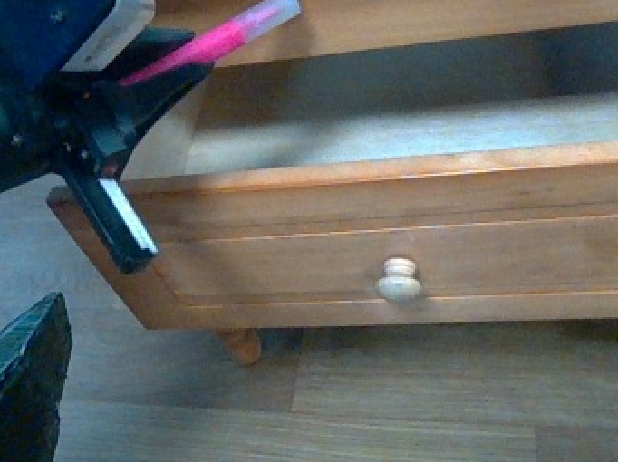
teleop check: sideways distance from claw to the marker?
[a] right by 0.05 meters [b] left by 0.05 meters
b
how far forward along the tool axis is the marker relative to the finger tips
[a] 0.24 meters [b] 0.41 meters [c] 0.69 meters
a
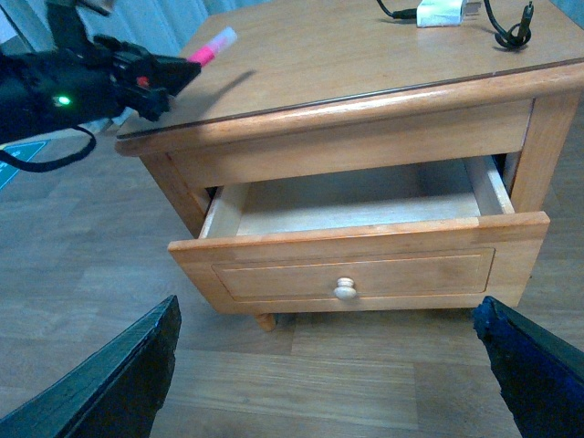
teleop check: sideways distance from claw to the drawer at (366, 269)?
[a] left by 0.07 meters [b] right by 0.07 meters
b
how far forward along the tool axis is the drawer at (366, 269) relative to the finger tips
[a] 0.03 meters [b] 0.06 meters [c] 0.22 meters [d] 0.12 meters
c
